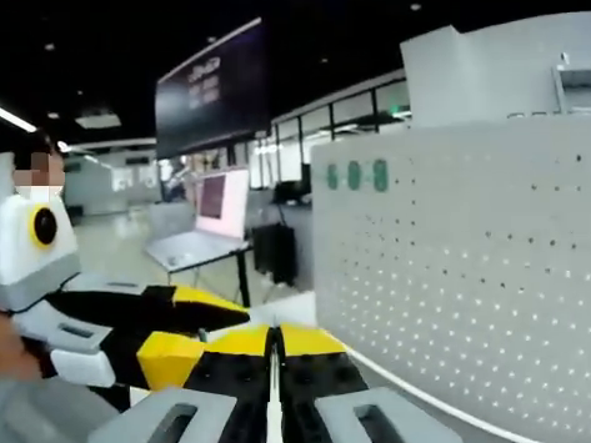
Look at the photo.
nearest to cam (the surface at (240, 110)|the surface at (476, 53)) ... The surface at (240, 110)
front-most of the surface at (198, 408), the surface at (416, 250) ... The surface at (198, 408)
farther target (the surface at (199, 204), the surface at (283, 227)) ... The surface at (283, 227)
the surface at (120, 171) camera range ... 178 inches
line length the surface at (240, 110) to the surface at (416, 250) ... 22 inches
